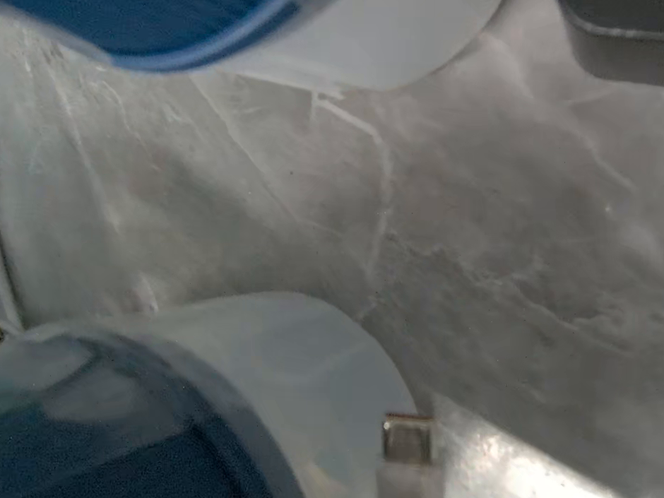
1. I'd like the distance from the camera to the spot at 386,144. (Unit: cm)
12.0 centimetres
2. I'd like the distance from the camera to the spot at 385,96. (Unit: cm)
11.9 centimetres
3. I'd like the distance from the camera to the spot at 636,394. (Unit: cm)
9.4 centimetres
